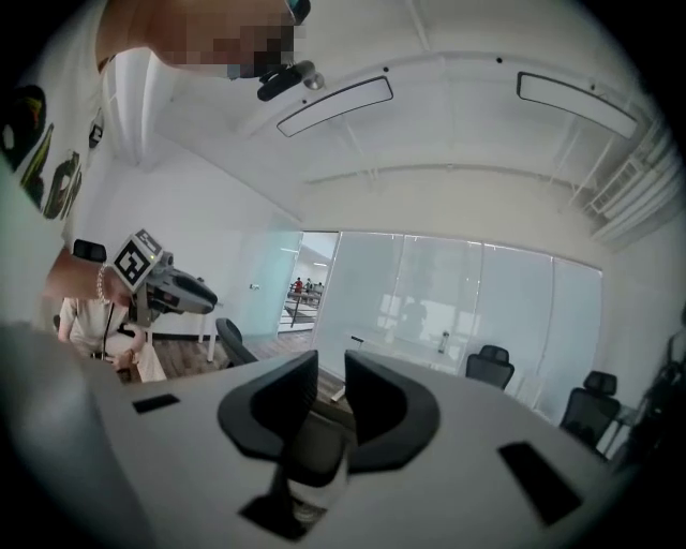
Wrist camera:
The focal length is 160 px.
Operator: Let me know the depth of the surface at 230,239. (in m)
Robot: About 2.31 metres.
Operator: the surface at 424,345 vs the surface at 289,217, which is further away
Robot: The surface at 289,217.
Operator: I'm wondering how far the surface at 336,351 is from the surface at 255,150. (in m)
Robot: About 3.73 metres.
